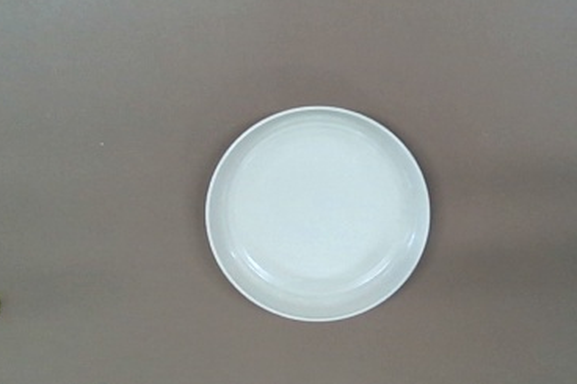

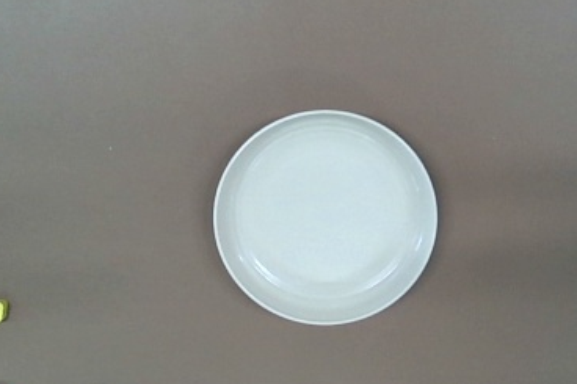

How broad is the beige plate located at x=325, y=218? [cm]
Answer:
Looks like 20.2 cm.
